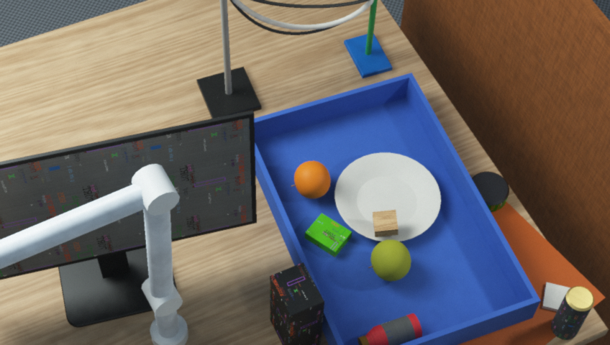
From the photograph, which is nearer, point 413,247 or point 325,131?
point 413,247

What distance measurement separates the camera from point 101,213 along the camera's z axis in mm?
1583

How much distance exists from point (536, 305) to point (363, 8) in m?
0.741

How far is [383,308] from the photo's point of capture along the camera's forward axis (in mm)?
2057

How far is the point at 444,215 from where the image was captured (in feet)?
7.156

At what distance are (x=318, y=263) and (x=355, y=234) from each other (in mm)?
104

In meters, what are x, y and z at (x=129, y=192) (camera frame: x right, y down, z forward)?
(-0.268, 0.030, 1.586)

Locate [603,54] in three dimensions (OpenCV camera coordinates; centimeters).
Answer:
(61.9, -24.4, 215.3)

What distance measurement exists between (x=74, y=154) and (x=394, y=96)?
0.869 meters

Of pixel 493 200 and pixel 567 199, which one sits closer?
pixel 493 200

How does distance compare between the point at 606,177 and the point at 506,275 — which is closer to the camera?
the point at 506,275

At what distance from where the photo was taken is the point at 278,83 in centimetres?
237.3

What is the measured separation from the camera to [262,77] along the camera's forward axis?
2382 millimetres

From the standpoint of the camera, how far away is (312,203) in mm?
2190

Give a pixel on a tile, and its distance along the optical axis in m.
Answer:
(553, 296), 2.075 m

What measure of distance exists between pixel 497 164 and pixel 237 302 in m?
1.024

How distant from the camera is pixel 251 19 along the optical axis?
2.164 metres

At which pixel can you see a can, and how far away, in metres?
(572, 313), 1.939 metres

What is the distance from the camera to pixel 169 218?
1658 millimetres
